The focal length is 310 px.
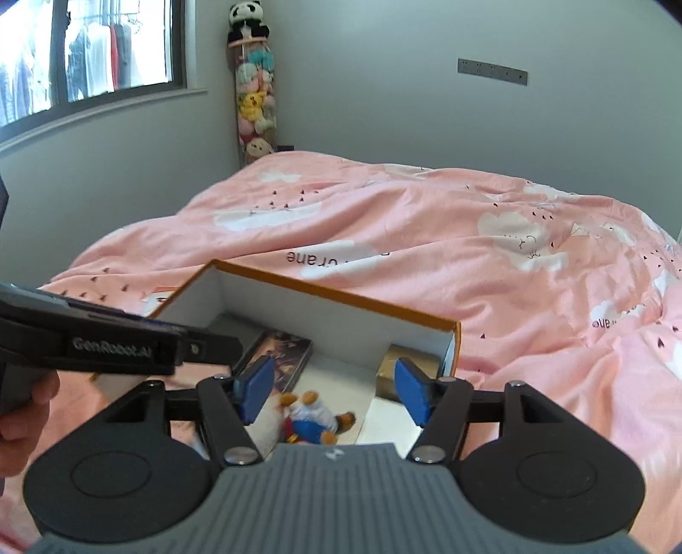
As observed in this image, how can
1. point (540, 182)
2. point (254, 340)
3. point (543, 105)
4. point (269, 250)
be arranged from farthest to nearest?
point (540, 182) > point (543, 105) > point (269, 250) > point (254, 340)

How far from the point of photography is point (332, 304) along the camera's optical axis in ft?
1.104

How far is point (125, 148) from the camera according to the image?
1.208 meters

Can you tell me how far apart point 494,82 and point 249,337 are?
191.2cm

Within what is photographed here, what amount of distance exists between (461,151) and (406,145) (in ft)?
1.130

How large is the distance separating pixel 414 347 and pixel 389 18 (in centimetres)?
200.1

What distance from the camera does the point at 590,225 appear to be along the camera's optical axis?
71.0cm

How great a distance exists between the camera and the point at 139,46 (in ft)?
4.428

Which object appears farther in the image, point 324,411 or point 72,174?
point 72,174

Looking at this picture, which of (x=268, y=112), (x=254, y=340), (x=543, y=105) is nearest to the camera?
(x=254, y=340)

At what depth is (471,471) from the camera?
48 millimetres

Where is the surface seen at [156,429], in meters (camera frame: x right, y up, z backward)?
(-0.041, -0.033, -0.060)

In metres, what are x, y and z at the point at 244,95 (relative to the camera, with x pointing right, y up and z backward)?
(-0.591, 1.249, -1.759)

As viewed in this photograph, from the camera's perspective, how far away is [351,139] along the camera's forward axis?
6.359ft

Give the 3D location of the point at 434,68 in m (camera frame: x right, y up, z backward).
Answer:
(0.590, 1.282, -1.494)

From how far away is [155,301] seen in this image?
0.447 meters

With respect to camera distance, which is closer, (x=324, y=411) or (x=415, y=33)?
(x=324, y=411)

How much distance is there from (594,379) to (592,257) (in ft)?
1.808

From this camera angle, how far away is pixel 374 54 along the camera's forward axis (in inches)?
61.51

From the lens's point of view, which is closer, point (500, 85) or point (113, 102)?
point (113, 102)

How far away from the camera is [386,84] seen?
1.650 m

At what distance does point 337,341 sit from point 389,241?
0.218 meters

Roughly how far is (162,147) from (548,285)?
1.796 metres
